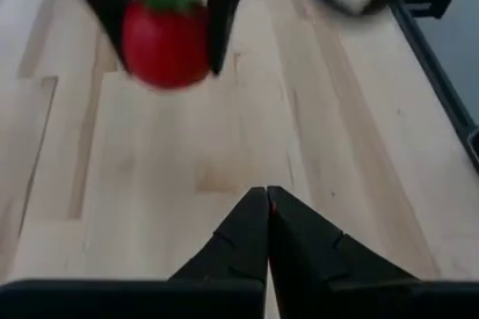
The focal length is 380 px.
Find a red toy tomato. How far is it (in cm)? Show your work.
Location: (164, 33)
Edges: (123, 40), (205, 36)
Apparent span = √((205 − 123)² + (40 − 36)²) = 82 px
Actual span ≈ 5.1 cm
Depth = focal length × actual span ÷ apparent span = 380 × 5.1 ÷ 82 = 23.6 cm
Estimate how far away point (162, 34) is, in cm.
22.0
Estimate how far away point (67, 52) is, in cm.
39.2
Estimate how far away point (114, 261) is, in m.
0.265
